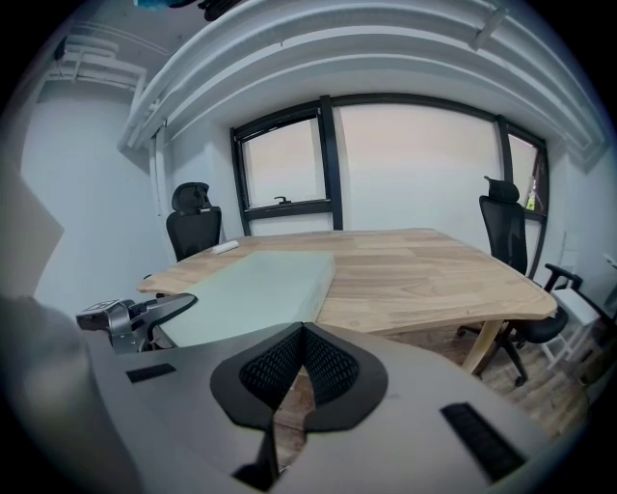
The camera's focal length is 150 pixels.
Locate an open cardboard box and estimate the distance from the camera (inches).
not in the image
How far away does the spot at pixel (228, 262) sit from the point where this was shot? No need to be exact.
roughly 21 inches
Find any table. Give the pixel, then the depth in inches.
(415, 266), 13 inches
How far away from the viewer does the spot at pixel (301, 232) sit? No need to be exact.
roughly 50 inches
